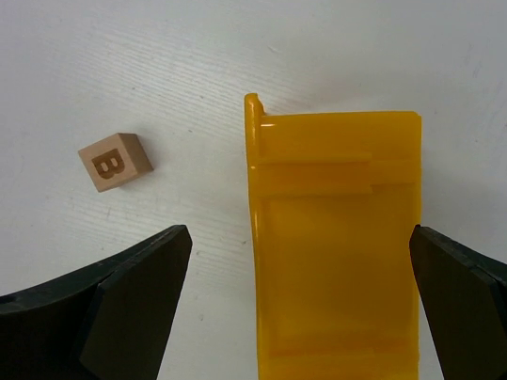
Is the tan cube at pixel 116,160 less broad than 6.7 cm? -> Yes.
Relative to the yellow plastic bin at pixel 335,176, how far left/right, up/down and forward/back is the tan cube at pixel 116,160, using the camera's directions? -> 13.3 cm left, then 1.1 cm up, then 7.6 cm forward.
